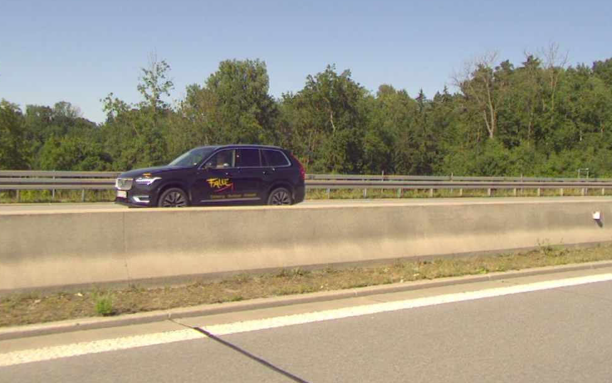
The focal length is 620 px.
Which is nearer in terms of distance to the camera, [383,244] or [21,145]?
[383,244]

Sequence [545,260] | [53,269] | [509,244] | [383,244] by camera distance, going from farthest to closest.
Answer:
[509,244], [545,260], [383,244], [53,269]

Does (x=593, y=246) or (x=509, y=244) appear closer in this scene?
(x=509, y=244)

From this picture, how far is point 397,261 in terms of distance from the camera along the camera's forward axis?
9.28 metres

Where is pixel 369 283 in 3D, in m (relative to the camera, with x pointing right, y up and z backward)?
(0.74, -1.08, -7.86)

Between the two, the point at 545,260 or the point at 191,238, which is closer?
the point at 191,238

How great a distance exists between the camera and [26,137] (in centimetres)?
6608

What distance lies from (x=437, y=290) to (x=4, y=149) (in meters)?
65.4

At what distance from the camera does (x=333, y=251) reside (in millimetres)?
8707

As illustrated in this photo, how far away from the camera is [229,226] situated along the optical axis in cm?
777

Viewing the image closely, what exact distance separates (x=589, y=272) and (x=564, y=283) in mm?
1216

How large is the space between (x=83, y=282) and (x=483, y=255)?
21.3 feet

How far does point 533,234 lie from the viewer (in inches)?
460

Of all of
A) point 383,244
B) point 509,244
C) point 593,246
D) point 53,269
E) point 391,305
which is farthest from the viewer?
point 593,246

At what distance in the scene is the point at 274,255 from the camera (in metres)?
8.07

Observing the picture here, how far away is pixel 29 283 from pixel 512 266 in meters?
6.77

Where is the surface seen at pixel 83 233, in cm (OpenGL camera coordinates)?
(-244, -45, -656)

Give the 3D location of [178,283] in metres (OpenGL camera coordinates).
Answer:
(-1.47, -1.02, -7.04)

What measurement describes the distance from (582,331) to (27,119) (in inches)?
2805

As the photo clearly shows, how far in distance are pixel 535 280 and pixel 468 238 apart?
6.41ft

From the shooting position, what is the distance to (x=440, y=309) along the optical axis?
22.0 feet

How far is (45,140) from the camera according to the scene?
74295mm

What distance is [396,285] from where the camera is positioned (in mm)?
8055
